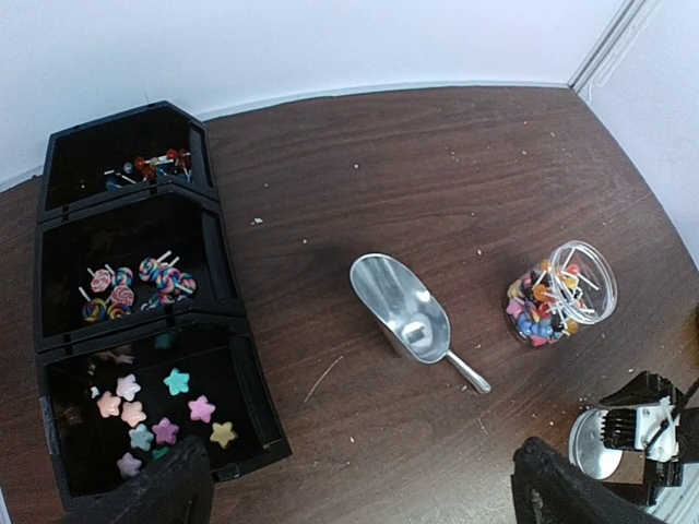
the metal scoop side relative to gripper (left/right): right
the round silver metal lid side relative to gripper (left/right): right
